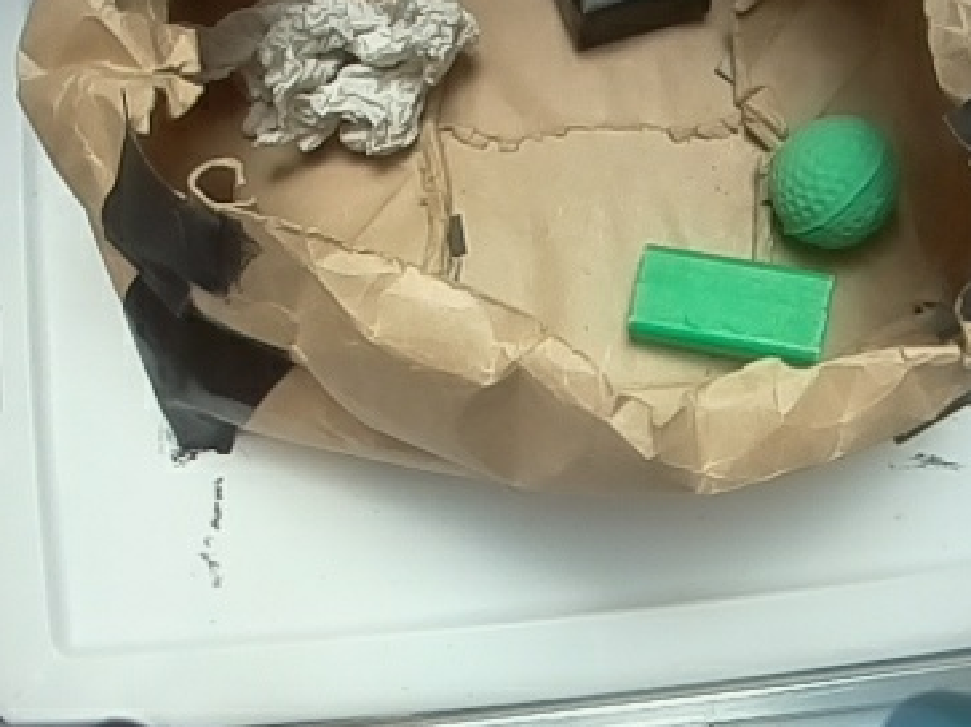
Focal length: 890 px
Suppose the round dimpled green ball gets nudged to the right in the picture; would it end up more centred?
no

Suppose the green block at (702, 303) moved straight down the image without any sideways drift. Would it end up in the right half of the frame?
yes

